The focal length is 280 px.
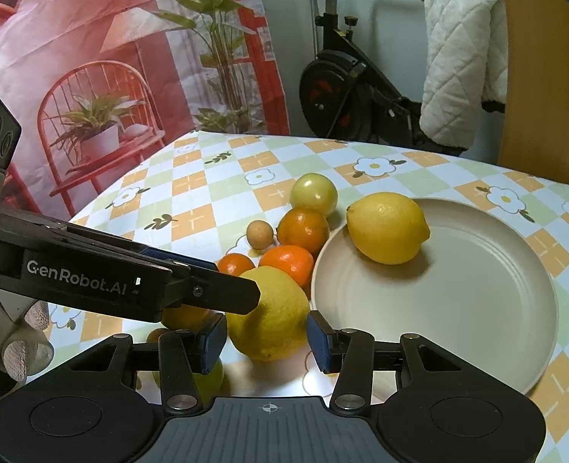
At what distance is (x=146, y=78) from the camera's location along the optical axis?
2.487 feet

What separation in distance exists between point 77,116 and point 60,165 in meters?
0.172

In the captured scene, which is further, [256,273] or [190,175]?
[190,175]

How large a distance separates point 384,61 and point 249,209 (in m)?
1.242

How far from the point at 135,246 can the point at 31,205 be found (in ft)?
3.040

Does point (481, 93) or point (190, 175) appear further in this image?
point (481, 93)

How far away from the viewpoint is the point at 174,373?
6.5cm

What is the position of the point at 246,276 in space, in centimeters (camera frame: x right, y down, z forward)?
(-2.4, 2.8, 17.5)

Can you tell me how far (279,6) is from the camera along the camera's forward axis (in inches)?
44.27

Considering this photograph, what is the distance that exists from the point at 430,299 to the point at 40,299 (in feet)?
0.733

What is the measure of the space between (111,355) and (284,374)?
129 millimetres

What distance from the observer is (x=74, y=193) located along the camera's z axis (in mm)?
779

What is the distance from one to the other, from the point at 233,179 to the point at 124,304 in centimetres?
32.5

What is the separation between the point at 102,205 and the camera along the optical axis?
42.0 cm

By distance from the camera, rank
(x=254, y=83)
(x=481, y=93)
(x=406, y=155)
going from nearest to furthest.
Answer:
(x=406, y=155), (x=481, y=93), (x=254, y=83)

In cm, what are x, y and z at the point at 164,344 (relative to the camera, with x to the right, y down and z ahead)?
(-4.0, 3.7, 8.4)

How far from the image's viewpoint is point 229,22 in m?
0.803

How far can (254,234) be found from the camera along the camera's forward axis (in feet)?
0.851

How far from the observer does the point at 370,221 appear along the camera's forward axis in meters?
0.201

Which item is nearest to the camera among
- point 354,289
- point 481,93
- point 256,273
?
point 256,273

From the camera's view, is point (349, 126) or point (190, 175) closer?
point (190, 175)

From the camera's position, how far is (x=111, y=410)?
43 mm

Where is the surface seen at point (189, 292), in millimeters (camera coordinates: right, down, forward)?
(-38, 24, 108)
